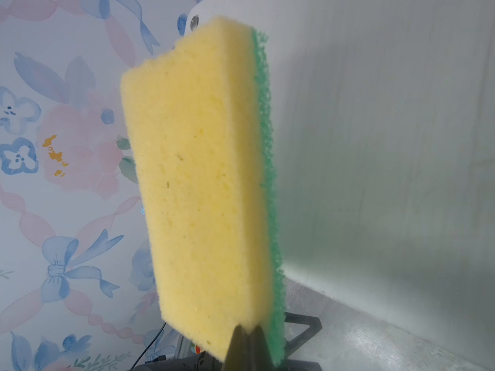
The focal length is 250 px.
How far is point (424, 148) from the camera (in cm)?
9.4
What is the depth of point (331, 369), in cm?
45.7
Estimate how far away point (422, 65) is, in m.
0.097
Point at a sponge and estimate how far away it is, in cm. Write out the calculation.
Pixel: (196, 94)
Opposite edges: (191, 33), (214, 356)
Size in pixels = √((214 − 191)² + (356 − 33)²) = 324 px
Physical size ≈ 11.7 cm
Depth = focal length × physical size / size in pixels = 250 × 11.7 / 324 = 9.0 cm
